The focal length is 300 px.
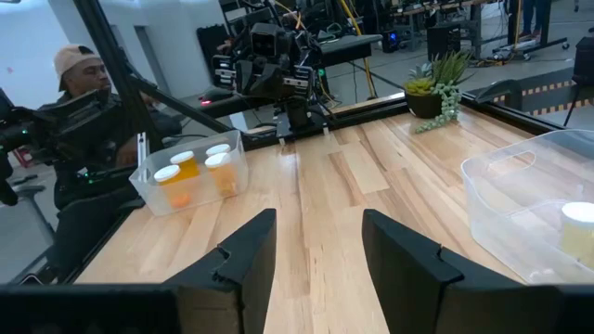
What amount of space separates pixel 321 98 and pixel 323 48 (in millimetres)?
393

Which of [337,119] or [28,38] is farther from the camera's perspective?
[28,38]

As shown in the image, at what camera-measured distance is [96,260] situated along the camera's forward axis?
46.3 cm

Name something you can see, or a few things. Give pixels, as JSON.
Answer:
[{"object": "person", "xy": [80, 69]}]

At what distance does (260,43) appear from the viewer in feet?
1.748

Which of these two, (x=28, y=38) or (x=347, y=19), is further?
(x=28, y=38)

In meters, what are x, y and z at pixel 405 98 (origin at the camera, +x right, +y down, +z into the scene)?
(0.265, -0.171, 0.728)

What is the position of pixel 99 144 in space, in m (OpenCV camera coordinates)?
(-0.503, -0.065, 0.771)

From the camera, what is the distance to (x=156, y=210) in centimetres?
54.2

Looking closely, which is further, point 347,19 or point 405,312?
point 347,19

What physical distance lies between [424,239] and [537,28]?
492.2 centimetres

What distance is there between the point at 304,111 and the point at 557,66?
3686mm

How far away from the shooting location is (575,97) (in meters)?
2.316

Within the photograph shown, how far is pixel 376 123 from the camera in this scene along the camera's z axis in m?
0.687

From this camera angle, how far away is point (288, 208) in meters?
0.463

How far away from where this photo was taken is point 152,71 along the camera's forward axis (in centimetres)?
461.5

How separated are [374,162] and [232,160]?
0.246 meters

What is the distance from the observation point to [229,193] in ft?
1.779
